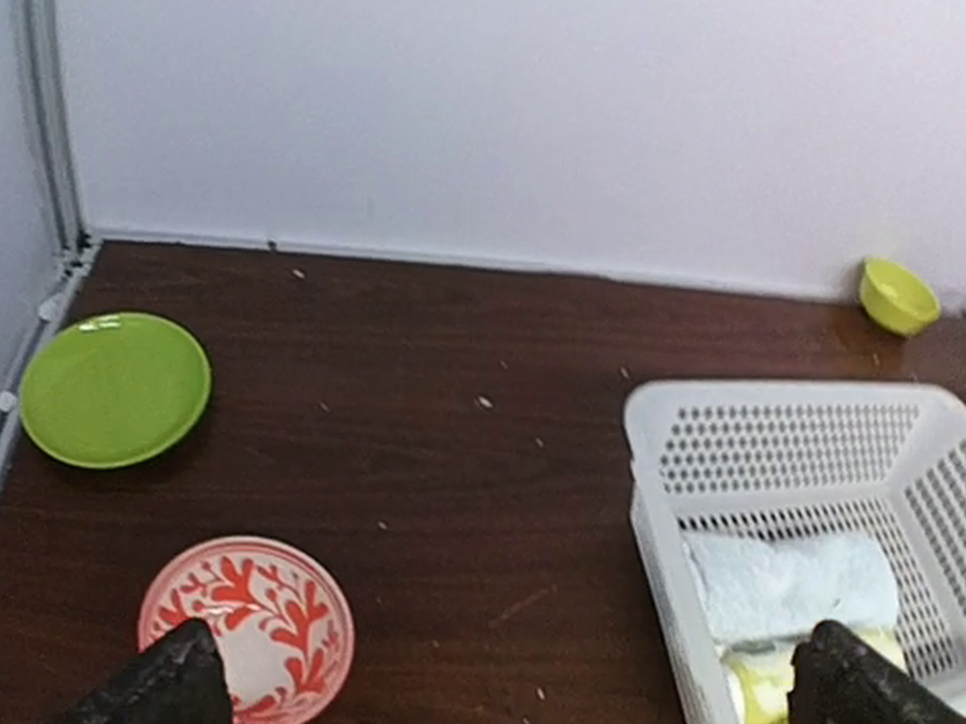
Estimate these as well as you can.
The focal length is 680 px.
Input: How big is the gap between the gripper tips and the towel at [763, 590]?
Output: 35.4 centimetres
